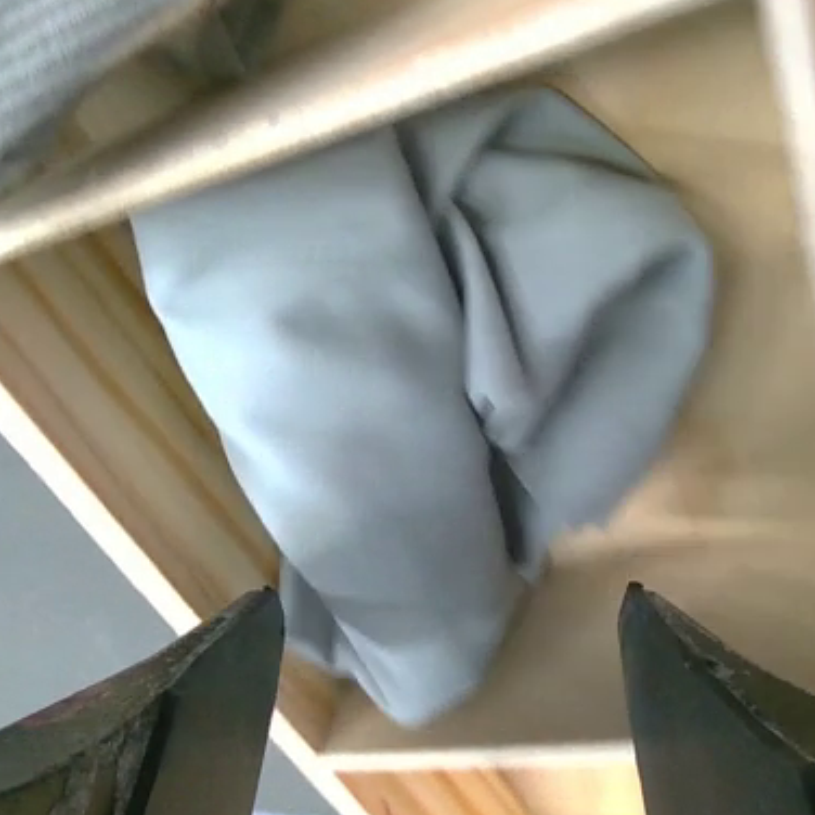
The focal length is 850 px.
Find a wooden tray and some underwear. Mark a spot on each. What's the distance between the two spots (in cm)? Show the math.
Wooden tray: pixel (341, 74), depth ≈ 9.1 cm
Underwear: pixel (428, 402), depth ≈ 13.4 cm
Gap across the image ≈ 3.1 cm
Depth gap = 13.4 - 9.1 = 4.3 cm
Distance = √(gap across the image² + depth gap²) = √(3.1² + 4.3²) = 5.3 cm
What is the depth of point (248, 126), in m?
0.087
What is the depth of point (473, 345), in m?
0.130
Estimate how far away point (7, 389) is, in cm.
12.1
